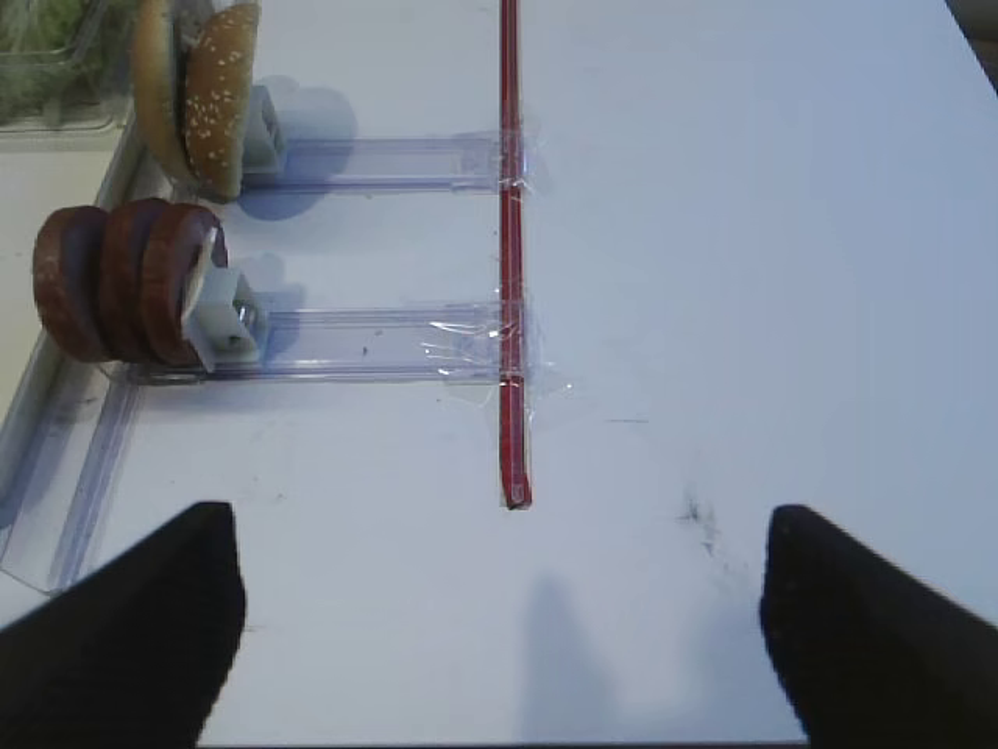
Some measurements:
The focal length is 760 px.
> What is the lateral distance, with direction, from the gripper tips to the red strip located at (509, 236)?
right by 0.5 cm
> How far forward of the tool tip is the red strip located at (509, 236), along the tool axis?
26.9 cm
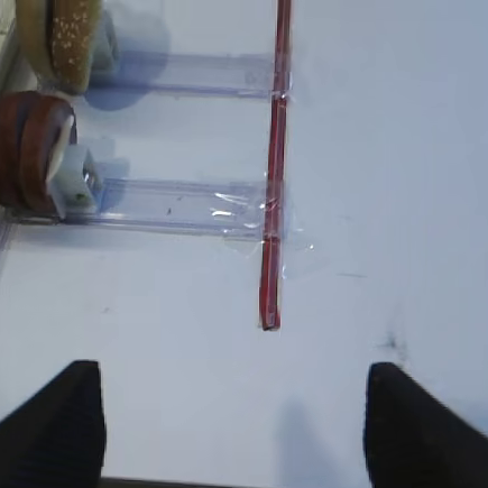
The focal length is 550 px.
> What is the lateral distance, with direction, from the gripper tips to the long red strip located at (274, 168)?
right by 2.7 cm
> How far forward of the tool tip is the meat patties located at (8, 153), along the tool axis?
19.4 cm
